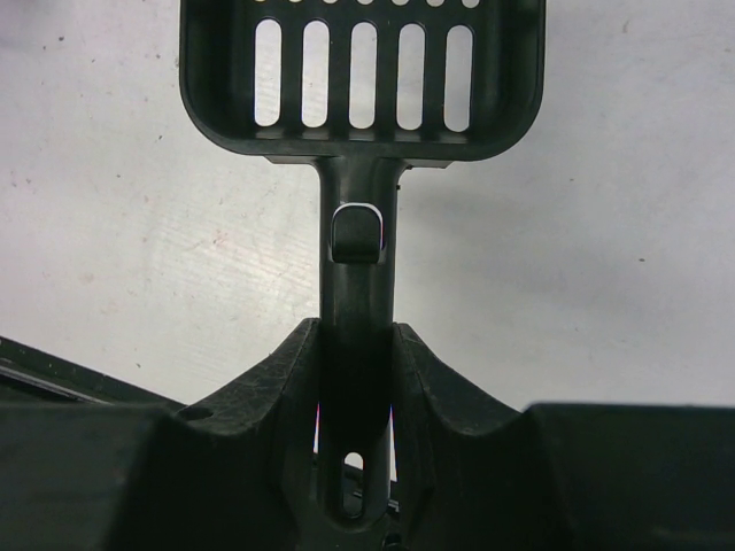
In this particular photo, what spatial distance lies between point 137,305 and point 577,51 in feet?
1.03

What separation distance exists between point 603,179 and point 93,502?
0.28 m

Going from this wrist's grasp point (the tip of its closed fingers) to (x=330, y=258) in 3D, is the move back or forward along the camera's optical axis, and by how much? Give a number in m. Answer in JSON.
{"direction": "back", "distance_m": 0.022}

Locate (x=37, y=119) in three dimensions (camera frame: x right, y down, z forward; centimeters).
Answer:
(-21.2, -10.0, 28.9)

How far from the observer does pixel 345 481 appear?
5.39 inches

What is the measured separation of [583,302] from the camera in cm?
27.3

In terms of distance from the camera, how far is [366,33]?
0.25 metres

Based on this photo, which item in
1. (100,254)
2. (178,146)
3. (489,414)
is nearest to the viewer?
(489,414)

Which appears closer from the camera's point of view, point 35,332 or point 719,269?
point 719,269

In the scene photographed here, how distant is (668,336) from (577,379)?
59 millimetres

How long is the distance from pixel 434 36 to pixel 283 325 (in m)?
0.21

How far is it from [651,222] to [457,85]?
13.7 cm

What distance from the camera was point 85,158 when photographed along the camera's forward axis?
0.29 metres

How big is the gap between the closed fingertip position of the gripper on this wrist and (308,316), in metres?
0.15

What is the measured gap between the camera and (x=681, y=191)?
254 mm

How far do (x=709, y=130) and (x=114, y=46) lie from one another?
13.75 inches

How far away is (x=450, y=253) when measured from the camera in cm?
27.7

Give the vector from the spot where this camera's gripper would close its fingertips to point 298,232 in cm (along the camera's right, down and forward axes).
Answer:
(-3.9, -4.5, 13.6)

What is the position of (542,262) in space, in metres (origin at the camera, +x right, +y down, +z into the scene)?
(0.107, -0.007, 0.271)

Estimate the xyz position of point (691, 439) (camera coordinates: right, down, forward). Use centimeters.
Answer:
(2.4, 1.2, 3.3)

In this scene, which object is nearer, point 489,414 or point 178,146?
point 489,414

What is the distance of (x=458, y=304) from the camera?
0.928ft

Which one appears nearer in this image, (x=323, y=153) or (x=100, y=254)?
(x=323, y=153)

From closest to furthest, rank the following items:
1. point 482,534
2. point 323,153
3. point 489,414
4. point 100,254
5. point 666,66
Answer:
point 482,534, point 489,414, point 323,153, point 666,66, point 100,254

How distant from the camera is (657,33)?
23.9 cm

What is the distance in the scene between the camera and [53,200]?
30.0cm

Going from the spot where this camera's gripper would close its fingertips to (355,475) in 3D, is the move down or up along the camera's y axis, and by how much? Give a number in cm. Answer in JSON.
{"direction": "down", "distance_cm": 4.3}
